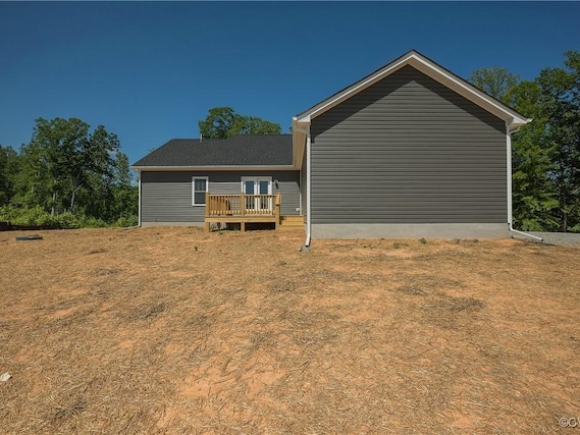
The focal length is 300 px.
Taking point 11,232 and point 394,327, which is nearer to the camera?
point 394,327

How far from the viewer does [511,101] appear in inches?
1020

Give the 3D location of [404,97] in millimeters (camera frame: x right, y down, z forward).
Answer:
(3717, -3910, 9721)

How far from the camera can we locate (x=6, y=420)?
2445mm

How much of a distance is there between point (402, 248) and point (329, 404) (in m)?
6.39

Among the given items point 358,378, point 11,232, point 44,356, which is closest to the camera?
point 358,378

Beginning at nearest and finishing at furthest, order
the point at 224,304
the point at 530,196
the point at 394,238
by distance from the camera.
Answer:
the point at 224,304 < the point at 394,238 < the point at 530,196

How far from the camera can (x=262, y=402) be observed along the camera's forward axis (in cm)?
246

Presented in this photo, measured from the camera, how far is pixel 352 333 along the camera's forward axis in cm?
345

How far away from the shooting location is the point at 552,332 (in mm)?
3345

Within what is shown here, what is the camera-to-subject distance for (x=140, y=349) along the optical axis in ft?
10.9

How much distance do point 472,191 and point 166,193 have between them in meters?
14.2

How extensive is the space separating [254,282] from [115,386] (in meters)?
2.79

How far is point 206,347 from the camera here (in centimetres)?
331

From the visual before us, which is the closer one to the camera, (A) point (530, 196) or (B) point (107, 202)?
(A) point (530, 196)

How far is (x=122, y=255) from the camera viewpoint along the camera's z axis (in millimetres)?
7993

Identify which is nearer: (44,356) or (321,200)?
(44,356)

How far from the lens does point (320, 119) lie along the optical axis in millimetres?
9729

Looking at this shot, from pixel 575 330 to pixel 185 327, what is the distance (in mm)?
4582

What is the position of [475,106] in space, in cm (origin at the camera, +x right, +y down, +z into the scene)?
(602, -360, 964)

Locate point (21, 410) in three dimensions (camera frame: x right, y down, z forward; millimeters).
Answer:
(-2213, 1592, 2546)

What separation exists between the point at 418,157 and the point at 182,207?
11973 mm

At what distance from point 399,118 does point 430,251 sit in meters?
4.55
